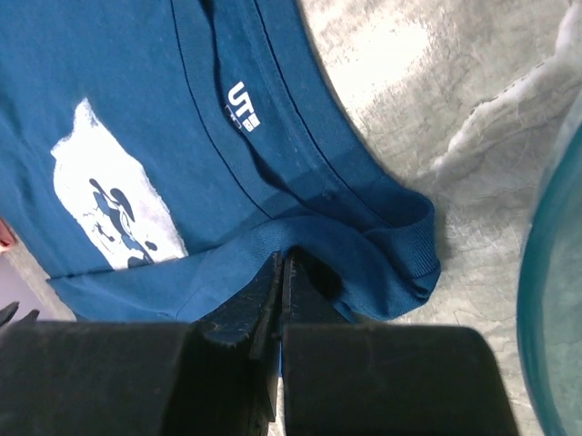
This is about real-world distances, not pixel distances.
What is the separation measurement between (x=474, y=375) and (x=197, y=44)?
0.176 meters

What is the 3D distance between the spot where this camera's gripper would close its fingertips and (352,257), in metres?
0.029

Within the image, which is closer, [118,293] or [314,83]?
[314,83]

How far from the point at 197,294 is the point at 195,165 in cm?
10.7

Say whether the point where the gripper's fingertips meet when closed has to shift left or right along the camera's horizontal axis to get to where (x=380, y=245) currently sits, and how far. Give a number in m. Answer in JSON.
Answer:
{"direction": "right", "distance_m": 0.042}

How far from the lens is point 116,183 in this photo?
0.911ft

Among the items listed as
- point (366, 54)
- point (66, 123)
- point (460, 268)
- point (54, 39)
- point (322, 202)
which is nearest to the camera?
point (366, 54)

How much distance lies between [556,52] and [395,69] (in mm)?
47

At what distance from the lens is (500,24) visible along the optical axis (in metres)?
0.104

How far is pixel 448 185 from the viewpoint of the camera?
0.448 feet

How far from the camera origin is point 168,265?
29.3 cm

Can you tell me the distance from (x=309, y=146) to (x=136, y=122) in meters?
0.127

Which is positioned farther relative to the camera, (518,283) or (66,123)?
(66,123)

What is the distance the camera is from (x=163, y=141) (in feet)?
0.714

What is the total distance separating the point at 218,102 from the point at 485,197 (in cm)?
12.6

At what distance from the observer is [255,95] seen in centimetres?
16.3

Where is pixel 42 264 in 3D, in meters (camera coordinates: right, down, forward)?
(-0.401, 0.076, 0.553)

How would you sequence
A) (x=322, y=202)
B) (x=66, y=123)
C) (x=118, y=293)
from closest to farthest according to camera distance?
(x=322, y=202) → (x=66, y=123) → (x=118, y=293)

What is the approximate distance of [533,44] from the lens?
0.335ft

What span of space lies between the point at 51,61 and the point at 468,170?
0.888ft

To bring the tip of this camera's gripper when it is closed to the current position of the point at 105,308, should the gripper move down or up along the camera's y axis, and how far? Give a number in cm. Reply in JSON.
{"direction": "down", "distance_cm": 9.9}

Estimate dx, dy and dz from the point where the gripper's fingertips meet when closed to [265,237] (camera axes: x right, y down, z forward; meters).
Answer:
(-0.012, -0.007, 0.035)

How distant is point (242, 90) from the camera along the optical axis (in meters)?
0.165

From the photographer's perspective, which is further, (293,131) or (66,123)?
(66,123)

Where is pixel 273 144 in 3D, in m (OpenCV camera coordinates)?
(-0.012, -0.034, 0.171)

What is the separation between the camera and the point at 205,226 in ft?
0.781

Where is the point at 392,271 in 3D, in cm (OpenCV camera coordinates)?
(4.1, 2.4, 15.5)
